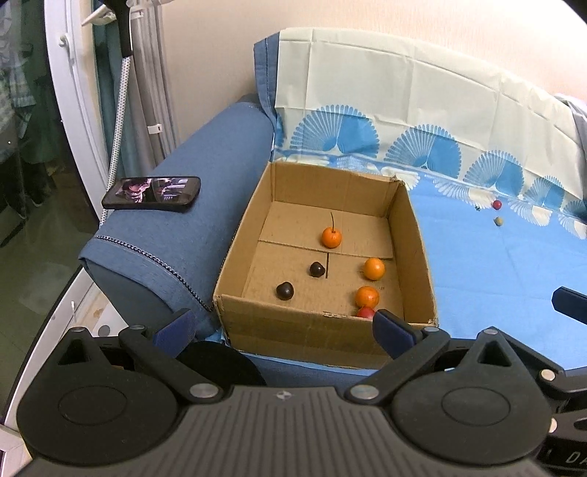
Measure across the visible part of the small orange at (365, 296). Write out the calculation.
Real size ≈ 3.8 cm
Edge pixels: (355, 295), (379, 298)
Size in the image = √((379 - 355)² + (298 - 295)²) = 24 px
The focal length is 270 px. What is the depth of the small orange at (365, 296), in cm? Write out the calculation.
Distance from the camera = focal length × real size / size in the image = 270 × 3.8 / 24 = 42.8 cm
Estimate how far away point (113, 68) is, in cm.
58.4
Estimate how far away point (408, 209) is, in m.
0.469
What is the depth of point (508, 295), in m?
0.454
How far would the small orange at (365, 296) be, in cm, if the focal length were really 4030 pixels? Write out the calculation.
Distance from the camera = focal length × real size / size in the image = 4030 × 3.8 / 24 = 638.1 cm
